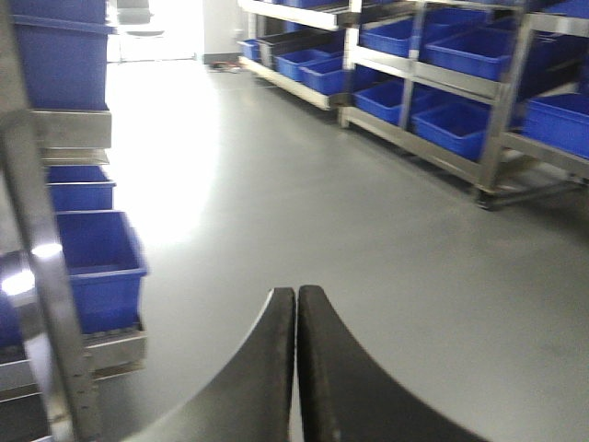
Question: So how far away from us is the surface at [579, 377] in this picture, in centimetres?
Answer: 132.6 centimetres

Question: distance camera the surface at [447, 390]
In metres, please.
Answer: 1.268 metres

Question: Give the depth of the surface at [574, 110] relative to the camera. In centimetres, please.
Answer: 204.8 centimetres

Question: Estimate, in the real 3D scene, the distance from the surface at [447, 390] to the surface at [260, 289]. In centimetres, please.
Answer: 69.9 centimetres

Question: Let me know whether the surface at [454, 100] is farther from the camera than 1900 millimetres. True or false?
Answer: True

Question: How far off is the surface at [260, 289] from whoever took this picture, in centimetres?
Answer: 165.7 centimetres

